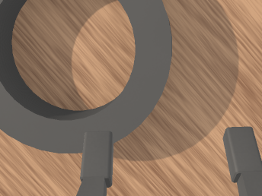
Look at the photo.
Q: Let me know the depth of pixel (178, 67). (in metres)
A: It's about 0.191 m away.
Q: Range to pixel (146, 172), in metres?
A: Its depth is about 0.205 m.
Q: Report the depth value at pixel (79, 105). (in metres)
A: Depth: 0.203 m.
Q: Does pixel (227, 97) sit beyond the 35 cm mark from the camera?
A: No
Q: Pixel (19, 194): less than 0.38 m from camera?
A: Yes
